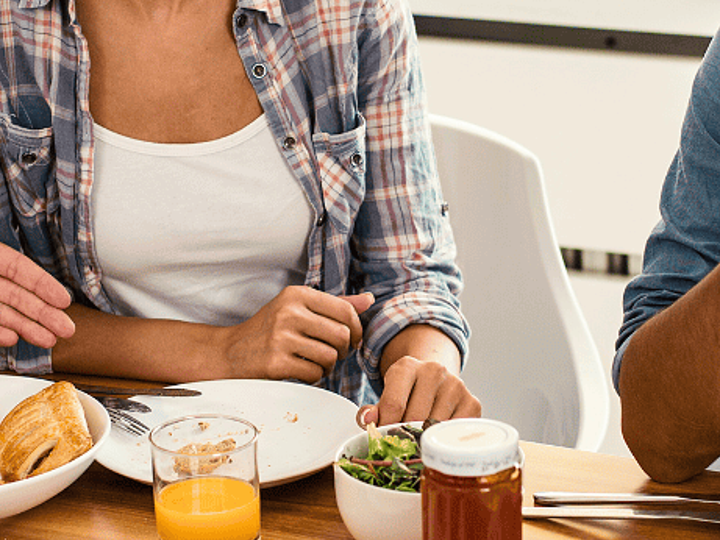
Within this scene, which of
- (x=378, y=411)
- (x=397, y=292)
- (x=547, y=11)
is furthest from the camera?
(x=547, y=11)

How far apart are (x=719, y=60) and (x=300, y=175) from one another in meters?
0.52

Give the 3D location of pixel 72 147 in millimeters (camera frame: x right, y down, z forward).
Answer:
(-341, -146, 1889)

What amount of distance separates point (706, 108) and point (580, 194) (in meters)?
1.08

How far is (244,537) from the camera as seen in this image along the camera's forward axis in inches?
49.5

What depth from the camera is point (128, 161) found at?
6.23 ft

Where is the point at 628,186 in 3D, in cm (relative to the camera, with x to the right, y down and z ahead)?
(46, -14, 271)

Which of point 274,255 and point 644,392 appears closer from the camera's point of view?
point 644,392

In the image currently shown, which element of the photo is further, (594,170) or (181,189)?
(594,170)

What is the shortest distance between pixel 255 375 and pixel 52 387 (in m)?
0.26

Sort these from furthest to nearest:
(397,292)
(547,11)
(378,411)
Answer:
(547,11), (397,292), (378,411)

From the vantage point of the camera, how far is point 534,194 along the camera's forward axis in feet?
6.88

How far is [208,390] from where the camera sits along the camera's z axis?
157cm

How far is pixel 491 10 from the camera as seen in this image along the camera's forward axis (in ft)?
8.77

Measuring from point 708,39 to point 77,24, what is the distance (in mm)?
1123

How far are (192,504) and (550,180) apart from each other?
1.63 m

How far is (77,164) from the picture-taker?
1.89 meters

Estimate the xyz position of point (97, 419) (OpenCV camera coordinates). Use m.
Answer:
(-0.24, 0.14, 1.47)

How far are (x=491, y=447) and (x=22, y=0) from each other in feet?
3.39

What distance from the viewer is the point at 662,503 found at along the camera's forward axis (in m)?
1.32

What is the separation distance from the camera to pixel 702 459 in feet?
4.62

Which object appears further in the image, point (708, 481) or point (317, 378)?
point (317, 378)

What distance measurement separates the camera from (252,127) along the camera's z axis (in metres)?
1.90
